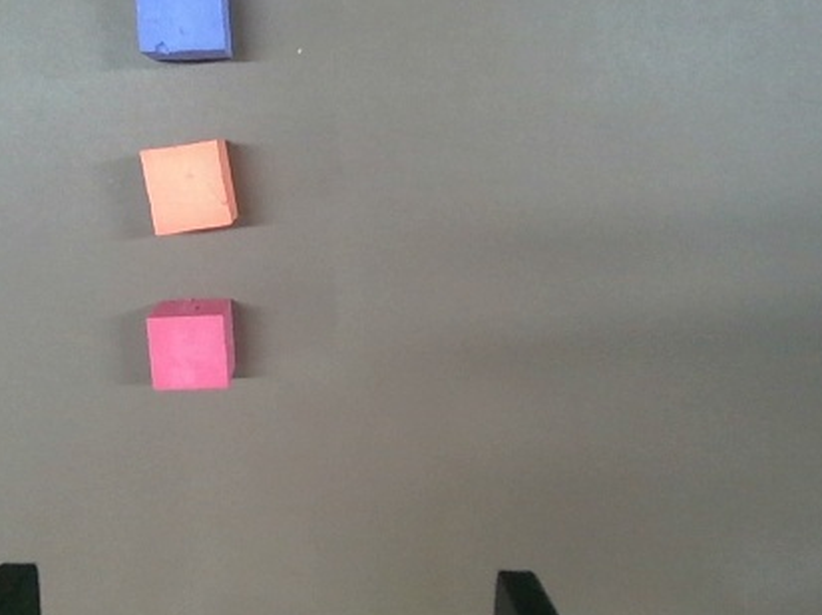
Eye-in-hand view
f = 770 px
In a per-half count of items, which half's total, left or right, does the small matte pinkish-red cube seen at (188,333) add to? left
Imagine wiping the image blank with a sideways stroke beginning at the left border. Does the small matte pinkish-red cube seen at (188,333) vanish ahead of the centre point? yes
